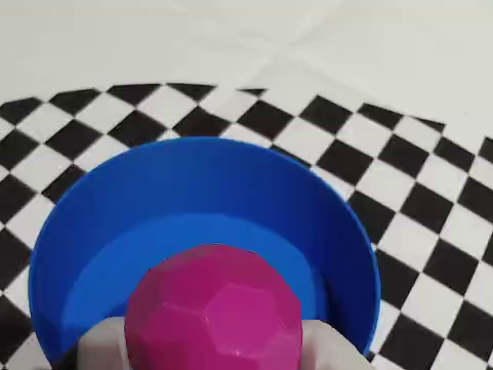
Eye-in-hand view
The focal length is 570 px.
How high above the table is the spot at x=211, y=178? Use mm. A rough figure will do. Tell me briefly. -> It's 21 millimetres up.
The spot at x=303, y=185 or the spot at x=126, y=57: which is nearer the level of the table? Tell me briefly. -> It's the spot at x=126, y=57.
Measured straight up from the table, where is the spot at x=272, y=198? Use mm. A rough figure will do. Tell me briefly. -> Its height is 18 millimetres.
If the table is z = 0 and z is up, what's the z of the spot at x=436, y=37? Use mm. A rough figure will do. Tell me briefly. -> Its height is 0 millimetres.
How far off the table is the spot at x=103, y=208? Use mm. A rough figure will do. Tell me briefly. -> It's 21 millimetres up.
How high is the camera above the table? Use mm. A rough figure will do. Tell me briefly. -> The camera is at 172 millimetres.
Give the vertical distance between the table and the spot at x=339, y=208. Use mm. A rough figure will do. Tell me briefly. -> It's 36 millimetres up.
